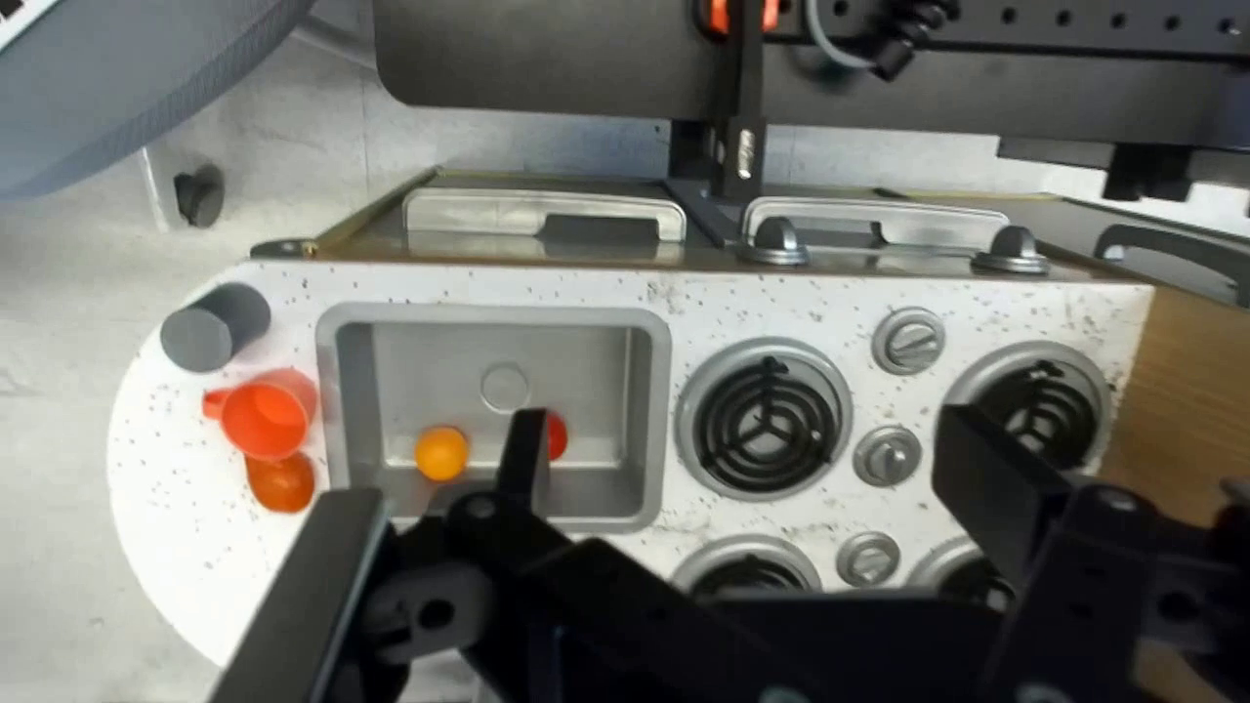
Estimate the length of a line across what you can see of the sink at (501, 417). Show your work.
Real span ≈ 25.7 cm
Edges: (322, 413), (666, 421)
Span in pixels = sqrt((666 - 322)^2 + (421 - 413)^2) = 344 px
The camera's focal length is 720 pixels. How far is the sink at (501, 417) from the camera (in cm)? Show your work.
Distance from the camera = focal length * real span / span in pixels = 720 * 25.7 / 344 = 53.8 cm
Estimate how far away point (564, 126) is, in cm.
100.1
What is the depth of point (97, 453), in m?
1.16
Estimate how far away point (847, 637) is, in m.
0.09
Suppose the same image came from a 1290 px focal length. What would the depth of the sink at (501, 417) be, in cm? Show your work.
Distance from the camera = focal length * real span / span in pixels = 1290 * 25.7 / 344 = 96.4 cm
